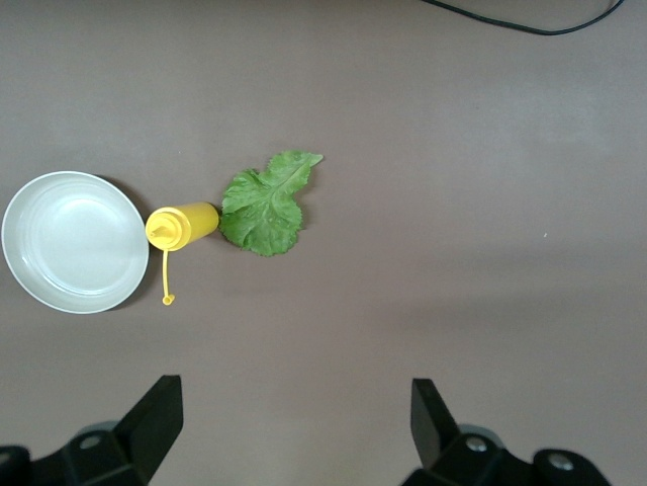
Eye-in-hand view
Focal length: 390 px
The yellow squeeze bottle at [174, 227] would fall on which page of a book spread, right or left, if the image is printed as-is?
left
Taking leftward in the camera view as positive, is the sideways position of the green lettuce leaf minus that of the gripper positive or negative?
positive
